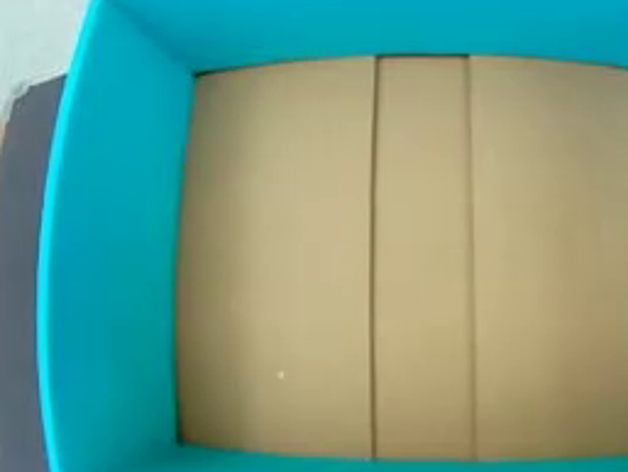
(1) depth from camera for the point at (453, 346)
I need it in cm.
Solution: Around 31.2 cm.
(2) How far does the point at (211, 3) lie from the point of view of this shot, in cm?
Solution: That's 30.4 cm.
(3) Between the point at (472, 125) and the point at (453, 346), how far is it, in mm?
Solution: Best guess: 149 mm.
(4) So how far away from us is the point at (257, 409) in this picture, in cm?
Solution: About 33.9 cm from the camera.
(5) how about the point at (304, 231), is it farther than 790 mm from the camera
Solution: Nope.
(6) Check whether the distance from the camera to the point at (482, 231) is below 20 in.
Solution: Yep.
